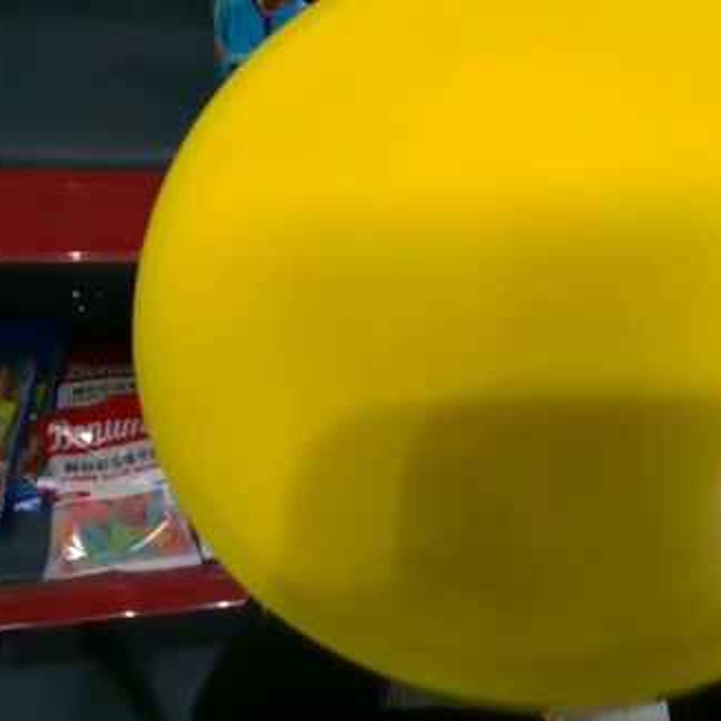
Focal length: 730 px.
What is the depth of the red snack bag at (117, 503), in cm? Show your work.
Physical size ≈ 16.4 cm
Edge pixels: (108, 401), (123, 570)
Apparent size = sqrt((123 - 108)^2 + (570 - 401)^2) = 170 px
Distance = focal length * physical size / apparent size = 730 * 16.4 / 170 = 70.4 cm
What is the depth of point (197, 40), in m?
0.410
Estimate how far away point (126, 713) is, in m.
0.925
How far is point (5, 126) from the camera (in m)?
0.326
